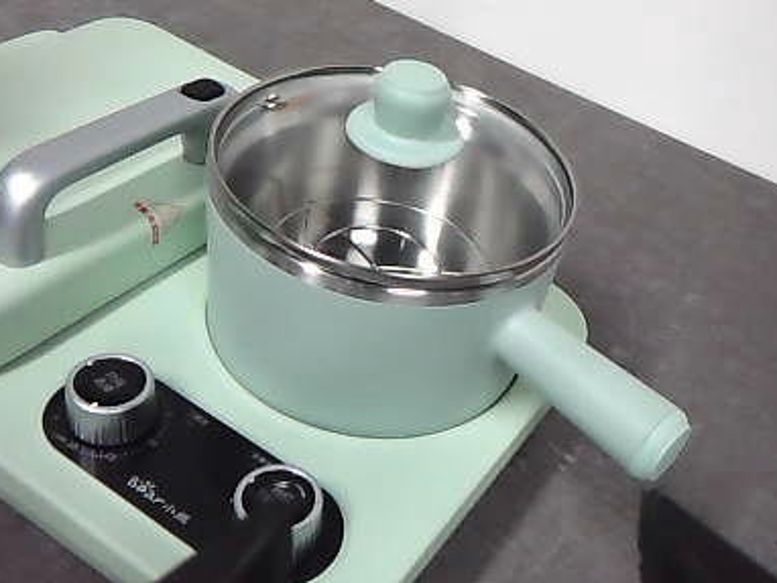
How far is it from the fingertips to the chrome handle near (51,165)?
Answer:
31.3 cm
After a 10 cm push forward along its pointing axis, is the end effector still shy of the lid near (403,157)? (Y/N)
Answer:
Y
left/right distance from the fingertips to the lid near (403,157)
Answer:
left: 2.4 cm
